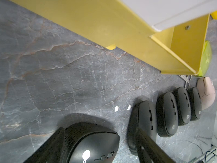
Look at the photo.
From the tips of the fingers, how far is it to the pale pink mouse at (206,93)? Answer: 38.6 centimeters
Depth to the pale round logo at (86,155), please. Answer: 10.0 centimeters
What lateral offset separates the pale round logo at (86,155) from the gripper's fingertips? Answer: left 1.4 centimeters
